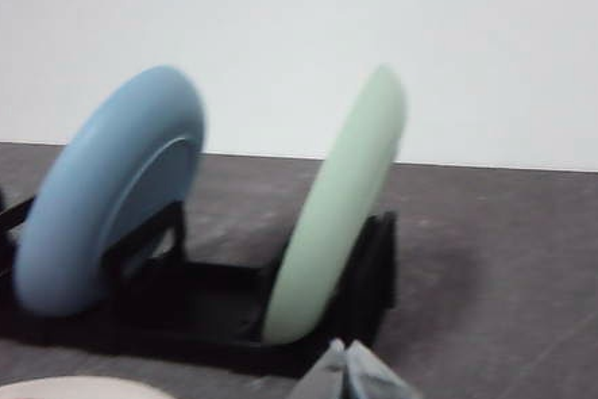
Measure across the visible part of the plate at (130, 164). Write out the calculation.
True span ≈ 17.5 cm
Edge pixels: (19, 298), (193, 90)
Span in the image = √((193 - 19)² + (298 - 90)²) = 271 px
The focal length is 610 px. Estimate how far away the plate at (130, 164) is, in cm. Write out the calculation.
Distance from the camera = focal length · true span / span in the image = 610 · 17.5 / 271 = 39.4 cm
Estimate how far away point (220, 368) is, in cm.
41.4
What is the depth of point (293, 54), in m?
0.79
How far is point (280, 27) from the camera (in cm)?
78.2
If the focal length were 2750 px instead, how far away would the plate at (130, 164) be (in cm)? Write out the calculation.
Distance from the camera = focal length · true span / span in the image = 2750 · 17.5 / 271 = 177.6 cm
